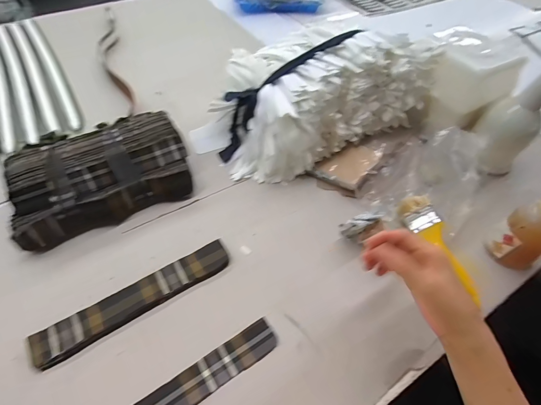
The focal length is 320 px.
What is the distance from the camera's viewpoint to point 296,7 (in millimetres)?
1018

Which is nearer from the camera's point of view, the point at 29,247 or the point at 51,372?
the point at 51,372

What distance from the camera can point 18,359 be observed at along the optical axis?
373mm

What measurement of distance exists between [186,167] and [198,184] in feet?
0.126

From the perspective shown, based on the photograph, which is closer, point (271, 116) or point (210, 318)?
point (210, 318)

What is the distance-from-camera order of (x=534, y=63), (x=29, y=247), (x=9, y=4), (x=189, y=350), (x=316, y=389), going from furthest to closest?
(x=9, y=4) → (x=534, y=63) → (x=29, y=247) → (x=189, y=350) → (x=316, y=389)

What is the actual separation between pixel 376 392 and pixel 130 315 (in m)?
0.318

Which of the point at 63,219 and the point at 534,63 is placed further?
the point at 534,63

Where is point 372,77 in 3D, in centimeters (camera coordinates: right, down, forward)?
(17.6, -21.5, 54.2)

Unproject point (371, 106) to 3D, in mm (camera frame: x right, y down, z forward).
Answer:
(176, -168, 552)

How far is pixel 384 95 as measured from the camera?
0.551 meters

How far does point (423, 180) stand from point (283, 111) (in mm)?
275

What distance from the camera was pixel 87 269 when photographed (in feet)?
1.505

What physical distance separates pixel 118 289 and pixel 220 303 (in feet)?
0.473

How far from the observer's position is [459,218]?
523 millimetres

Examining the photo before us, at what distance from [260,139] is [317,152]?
0.102 m

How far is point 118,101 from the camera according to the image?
0.710 m

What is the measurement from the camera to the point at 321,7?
103.3 cm

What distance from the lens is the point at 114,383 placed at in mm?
386

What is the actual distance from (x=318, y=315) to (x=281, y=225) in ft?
0.493

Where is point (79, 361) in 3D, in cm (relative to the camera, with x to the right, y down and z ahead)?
(-23.2, 19.3, 38.4)

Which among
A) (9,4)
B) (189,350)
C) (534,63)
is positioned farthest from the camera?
(9,4)

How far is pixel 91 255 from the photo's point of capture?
47.8 centimetres
